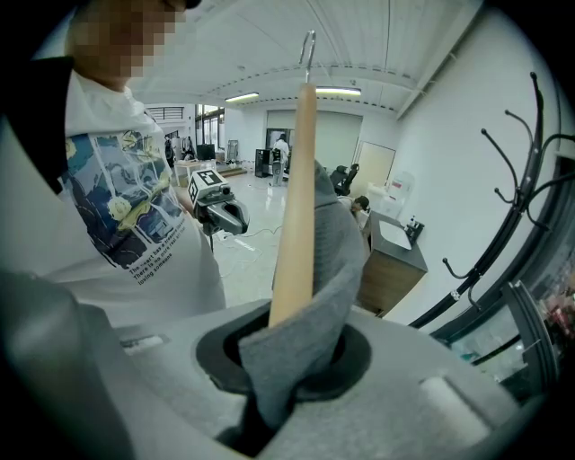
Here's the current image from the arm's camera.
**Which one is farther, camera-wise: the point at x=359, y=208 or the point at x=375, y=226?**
point at x=359, y=208

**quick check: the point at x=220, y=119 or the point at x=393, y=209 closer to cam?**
point at x=393, y=209

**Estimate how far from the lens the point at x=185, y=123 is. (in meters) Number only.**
4.10

